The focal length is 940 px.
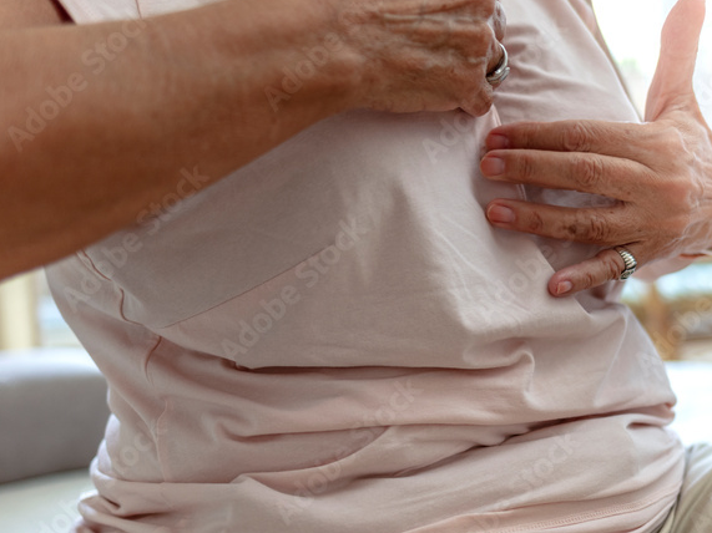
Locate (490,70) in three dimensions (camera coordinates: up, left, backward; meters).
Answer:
(0.14, -0.10, -0.69)

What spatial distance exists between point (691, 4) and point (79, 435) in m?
1.10

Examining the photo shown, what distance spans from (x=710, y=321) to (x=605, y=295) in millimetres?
3279

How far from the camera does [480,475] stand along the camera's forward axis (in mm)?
633

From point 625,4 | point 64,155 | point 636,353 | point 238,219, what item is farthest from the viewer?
point 625,4

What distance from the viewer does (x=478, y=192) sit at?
0.70 meters

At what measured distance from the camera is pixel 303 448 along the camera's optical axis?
63 cm

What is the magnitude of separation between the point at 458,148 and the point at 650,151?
0.18 m

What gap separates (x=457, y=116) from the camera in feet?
2.29

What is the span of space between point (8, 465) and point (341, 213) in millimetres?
1026

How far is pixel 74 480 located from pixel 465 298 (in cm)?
102

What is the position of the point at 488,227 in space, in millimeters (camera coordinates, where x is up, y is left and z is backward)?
(29, -98, -692)

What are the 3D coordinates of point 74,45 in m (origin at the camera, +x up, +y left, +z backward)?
(0.12, 0.15, -0.51)

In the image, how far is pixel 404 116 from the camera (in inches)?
26.0

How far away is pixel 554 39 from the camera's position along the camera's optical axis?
82 cm

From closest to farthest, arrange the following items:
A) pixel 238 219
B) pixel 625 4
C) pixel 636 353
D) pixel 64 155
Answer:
pixel 64 155, pixel 238 219, pixel 636 353, pixel 625 4

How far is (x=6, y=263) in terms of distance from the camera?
1.68 feet

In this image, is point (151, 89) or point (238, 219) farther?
point (238, 219)

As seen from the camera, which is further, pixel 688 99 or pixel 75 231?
pixel 688 99

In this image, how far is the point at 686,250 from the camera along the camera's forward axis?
881mm

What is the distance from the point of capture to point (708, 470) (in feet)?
2.47

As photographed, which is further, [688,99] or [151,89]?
[688,99]

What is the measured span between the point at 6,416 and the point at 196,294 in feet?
3.03
